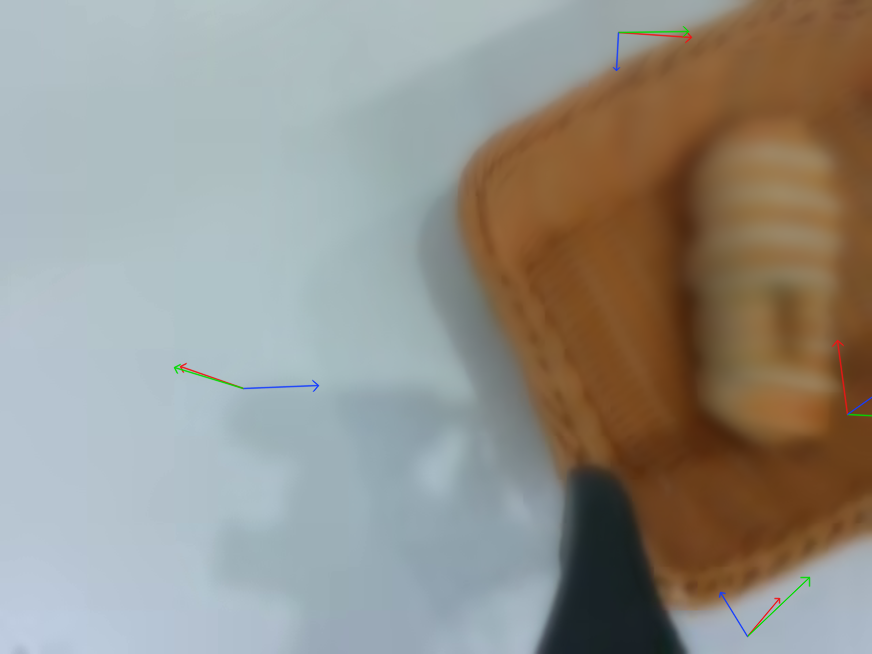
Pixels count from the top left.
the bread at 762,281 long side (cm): 14.3
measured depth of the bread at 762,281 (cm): 35.8
